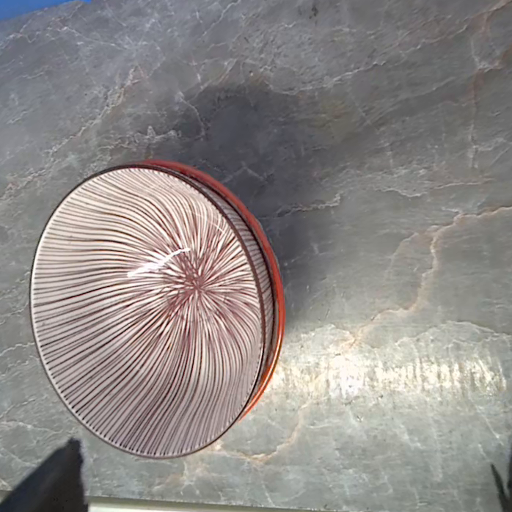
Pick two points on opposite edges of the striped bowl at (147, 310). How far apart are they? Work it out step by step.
Physical span ≈ 11.1 cm
Opposite edges: (131, 163), (184, 455)
Apparent span = sqrt((184 - 131)^2 + (455 - 163)^2) = 297 px
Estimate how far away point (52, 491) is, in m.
0.082
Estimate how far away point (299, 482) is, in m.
0.263
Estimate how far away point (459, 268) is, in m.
0.236
